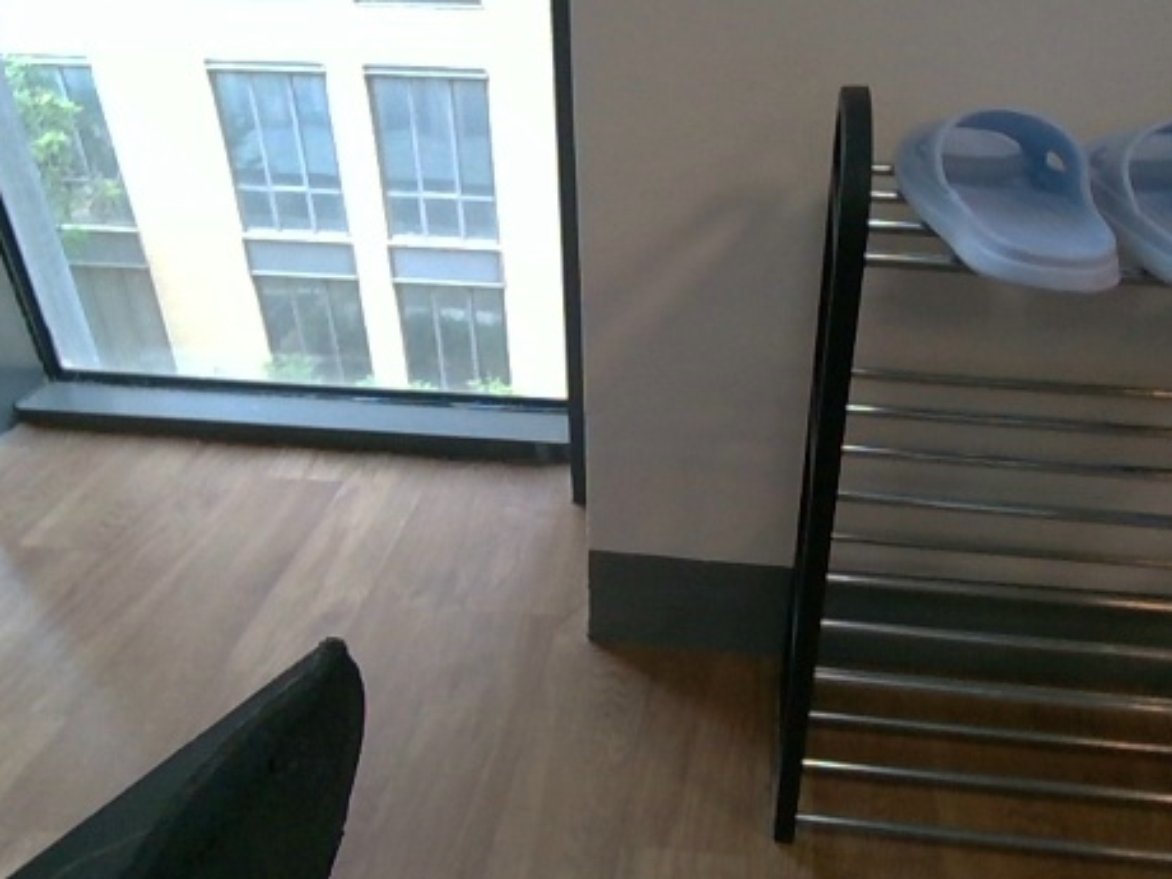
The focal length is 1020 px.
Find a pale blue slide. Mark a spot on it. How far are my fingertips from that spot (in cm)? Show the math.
Where the fingertips would meet: pixel (763, 673), depth ~ 10.2 cm
Pale blue slide: pixel (994, 179), depth ~ 59.3 cm
Forward = object depth - fingertip depth = 59.3 - 10.2 = 49.1 cm
Right of the fingertips ~ 17.9 cm
Down from the fingertips ~ -18.5 cm
Total distance = sqrt(forward**2 + right**2 + down**2) = sqrt(49.1**2 + 17.9**2 + (-18.5)**2) = 55.4 cm
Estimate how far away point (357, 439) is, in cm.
131.7
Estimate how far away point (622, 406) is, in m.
0.849
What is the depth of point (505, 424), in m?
1.324
